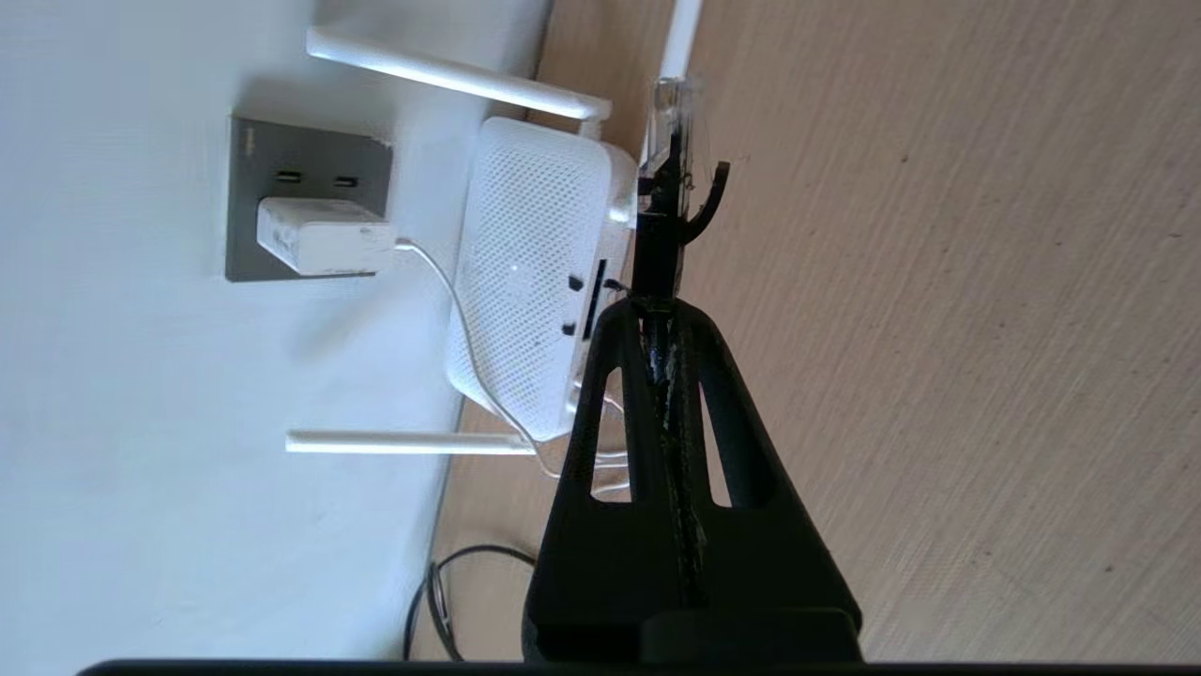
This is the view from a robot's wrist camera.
The distance from the adapter to the router is 0.128 m.
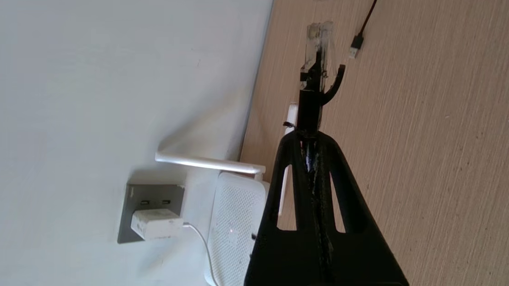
The distance from the wooden table to the white adapter is 0.369 m.
